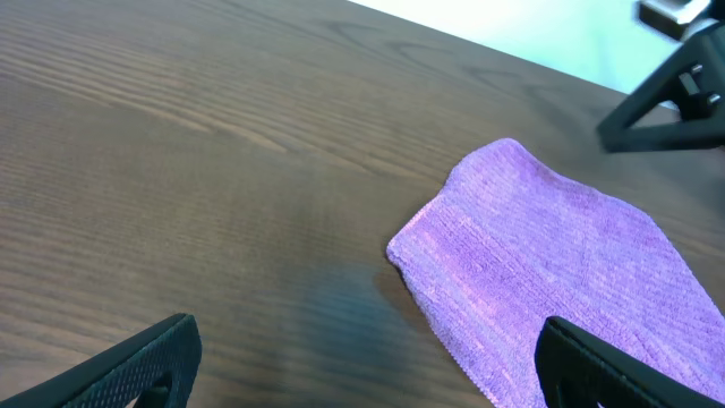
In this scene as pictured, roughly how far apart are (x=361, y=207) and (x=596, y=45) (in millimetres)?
554

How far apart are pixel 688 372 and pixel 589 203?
6.54 inches

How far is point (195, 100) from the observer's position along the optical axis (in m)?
0.314

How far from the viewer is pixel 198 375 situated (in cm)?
18.8

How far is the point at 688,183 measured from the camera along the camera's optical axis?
485mm

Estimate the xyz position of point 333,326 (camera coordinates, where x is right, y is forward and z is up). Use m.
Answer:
(-0.019, 0.225, -0.075)

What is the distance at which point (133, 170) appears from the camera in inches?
9.96

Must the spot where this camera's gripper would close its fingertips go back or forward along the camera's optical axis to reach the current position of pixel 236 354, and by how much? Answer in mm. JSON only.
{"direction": "forward", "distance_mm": 104}

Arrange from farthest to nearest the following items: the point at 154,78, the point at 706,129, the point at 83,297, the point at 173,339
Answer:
the point at 154,78 > the point at 706,129 > the point at 83,297 > the point at 173,339

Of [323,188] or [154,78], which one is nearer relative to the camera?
[323,188]

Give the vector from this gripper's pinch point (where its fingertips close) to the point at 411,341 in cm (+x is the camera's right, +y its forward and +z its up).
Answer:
(3.1, 13.8, -5.3)

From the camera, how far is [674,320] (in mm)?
314

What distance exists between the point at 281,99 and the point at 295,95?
0.016 metres

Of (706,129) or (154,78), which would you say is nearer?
(706,129)

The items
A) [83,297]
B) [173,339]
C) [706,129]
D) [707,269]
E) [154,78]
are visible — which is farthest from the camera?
[707,269]

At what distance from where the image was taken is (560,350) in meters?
0.084

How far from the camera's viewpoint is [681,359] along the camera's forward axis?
279mm

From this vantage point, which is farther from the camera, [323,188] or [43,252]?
[323,188]

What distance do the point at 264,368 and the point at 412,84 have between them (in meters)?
0.350

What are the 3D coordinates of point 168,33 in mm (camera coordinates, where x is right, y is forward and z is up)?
(-195, 362, 170)

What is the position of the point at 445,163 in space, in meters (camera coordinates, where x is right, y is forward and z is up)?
(0.079, 0.359, 0.040)

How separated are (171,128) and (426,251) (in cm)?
21.9

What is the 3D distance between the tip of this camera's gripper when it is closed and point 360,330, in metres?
0.140

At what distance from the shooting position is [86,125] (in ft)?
0.870

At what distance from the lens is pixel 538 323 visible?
0.266 meters

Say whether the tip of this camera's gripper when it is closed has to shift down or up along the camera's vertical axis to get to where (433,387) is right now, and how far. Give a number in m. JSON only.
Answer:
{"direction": "down", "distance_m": 0.075}

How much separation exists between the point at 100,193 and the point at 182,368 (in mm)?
200
